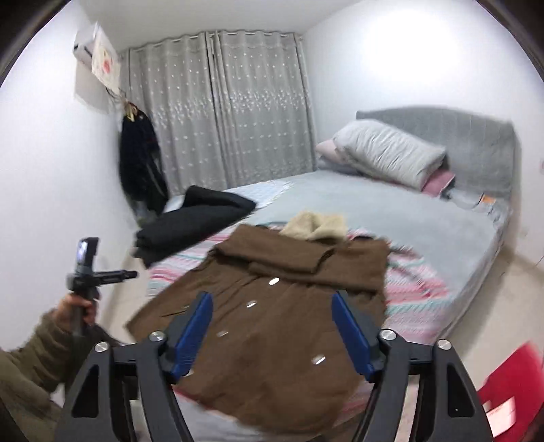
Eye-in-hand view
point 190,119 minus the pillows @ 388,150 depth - 0.85 m
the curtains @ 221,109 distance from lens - 2.19 m
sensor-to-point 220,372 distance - 0.29 m
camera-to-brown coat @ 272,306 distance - 0.45 m
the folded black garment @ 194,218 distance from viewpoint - 0.88 m
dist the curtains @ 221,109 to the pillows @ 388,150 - 1.98 m
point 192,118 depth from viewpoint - 2.12 m
